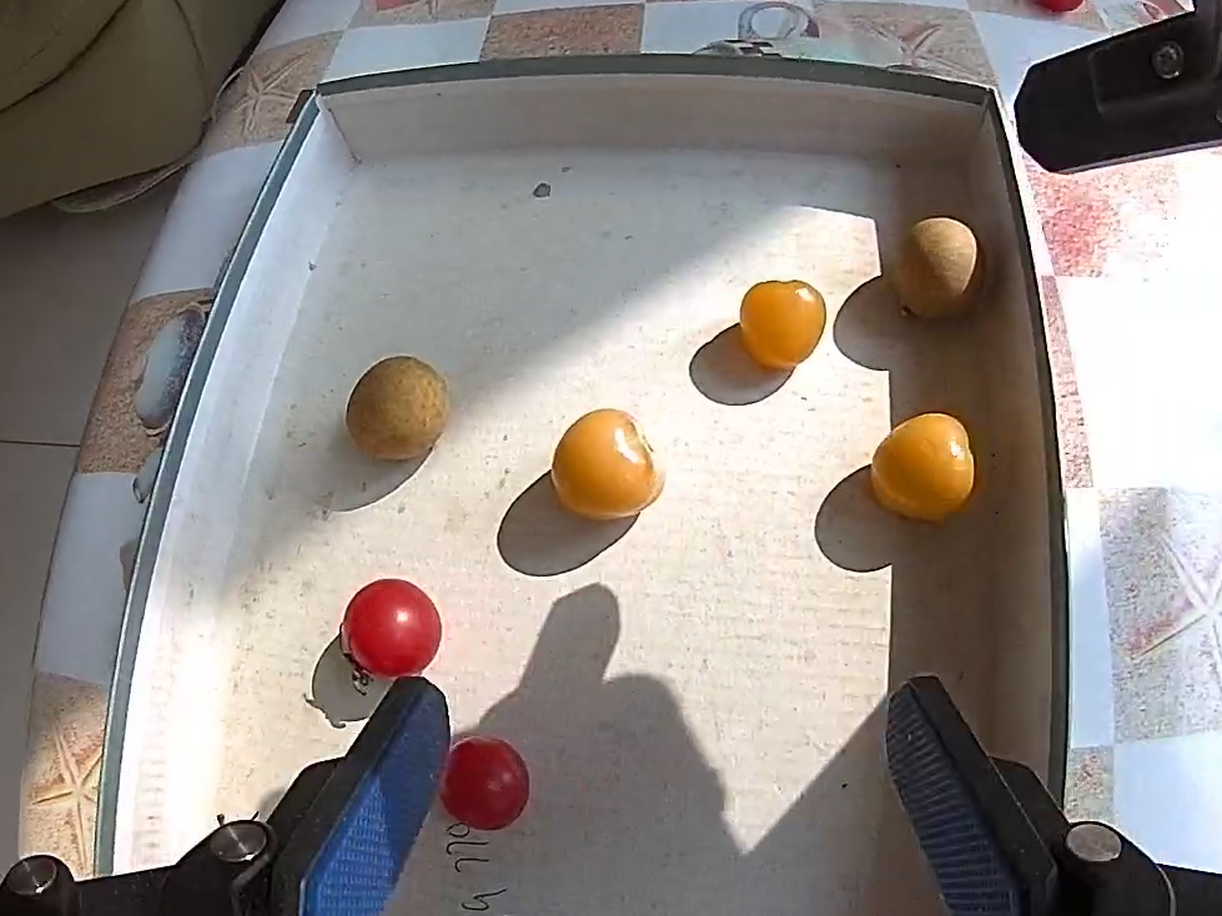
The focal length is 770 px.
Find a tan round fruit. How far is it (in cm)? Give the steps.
Location: (398, 407)
Opposite edges: (396, 356), (396, 459)
Apparent size = 459 - 356 = 103 px
Actual size ~ 2.5 cm
Depth = focal length * actual size / apparent size = 770 * 2.5 / 103 = 18.7 cm
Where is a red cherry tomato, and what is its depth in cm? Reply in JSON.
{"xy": [482, 785], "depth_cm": 14.7}
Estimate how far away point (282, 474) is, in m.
0.196
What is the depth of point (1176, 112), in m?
0.073
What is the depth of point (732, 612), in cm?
17.4
